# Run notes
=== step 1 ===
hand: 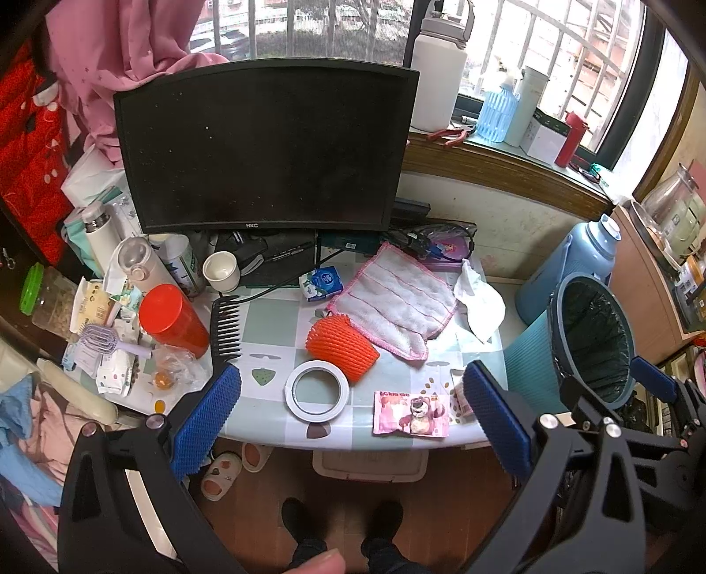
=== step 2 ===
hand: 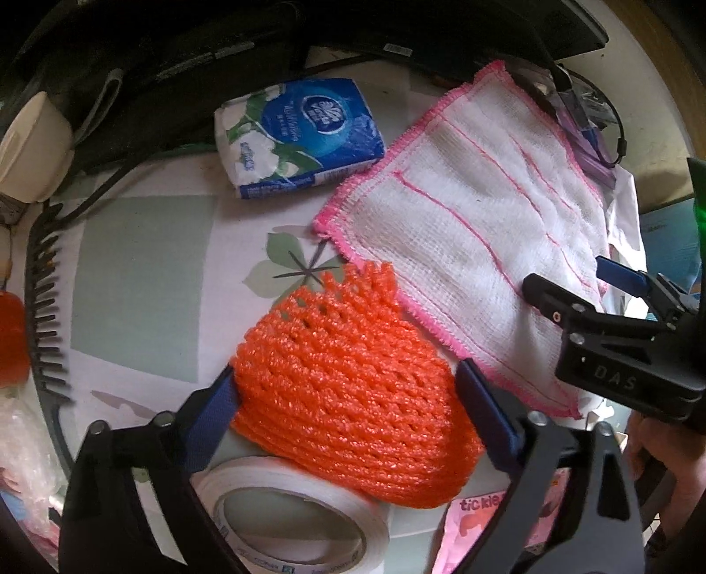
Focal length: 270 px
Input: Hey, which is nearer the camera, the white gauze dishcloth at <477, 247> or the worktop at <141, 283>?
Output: The worktop.
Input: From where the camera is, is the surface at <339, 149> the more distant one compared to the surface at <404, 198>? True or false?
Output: False.
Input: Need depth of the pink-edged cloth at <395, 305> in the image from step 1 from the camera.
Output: 521 mm.
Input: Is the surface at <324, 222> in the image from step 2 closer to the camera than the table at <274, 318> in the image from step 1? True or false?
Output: True.
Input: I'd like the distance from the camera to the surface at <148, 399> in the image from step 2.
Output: 104 mm.
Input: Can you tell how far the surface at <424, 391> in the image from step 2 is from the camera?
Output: 100 mm.
